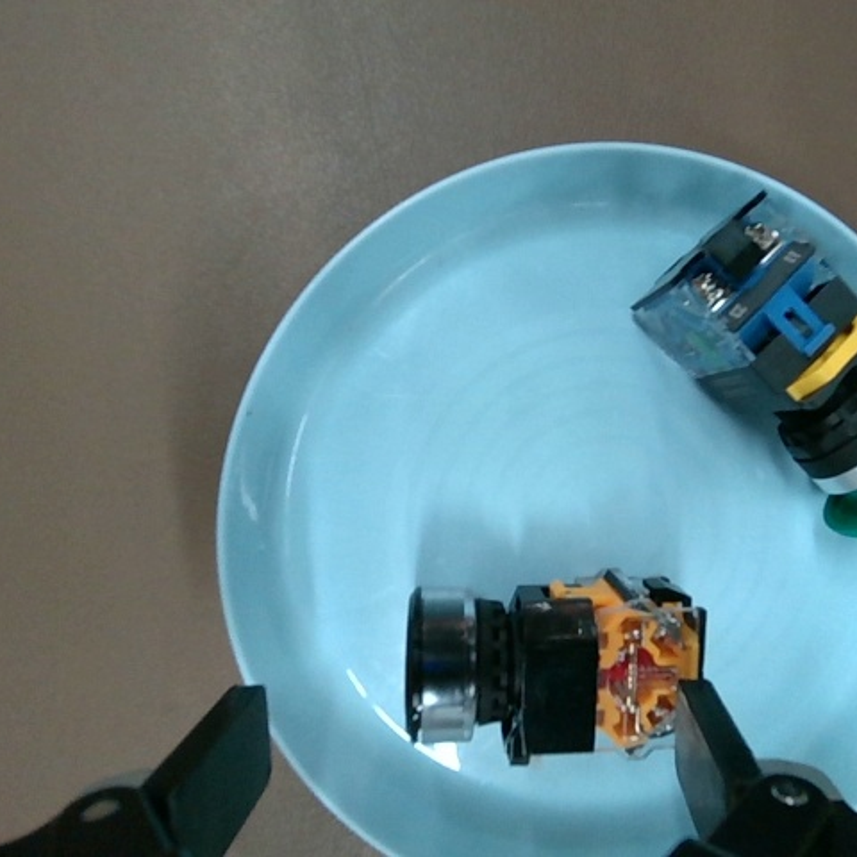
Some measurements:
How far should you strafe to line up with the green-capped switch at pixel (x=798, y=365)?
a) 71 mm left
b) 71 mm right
b) 71 mm right

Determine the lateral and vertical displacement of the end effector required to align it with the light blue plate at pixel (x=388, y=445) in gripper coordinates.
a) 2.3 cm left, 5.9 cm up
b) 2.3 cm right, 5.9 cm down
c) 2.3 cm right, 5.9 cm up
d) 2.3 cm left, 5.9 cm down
a) 2.3 cm left, 5.9 cm up

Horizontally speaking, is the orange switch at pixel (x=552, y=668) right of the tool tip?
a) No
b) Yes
b) Yes

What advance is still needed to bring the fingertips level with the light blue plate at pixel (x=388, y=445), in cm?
1.6 cm

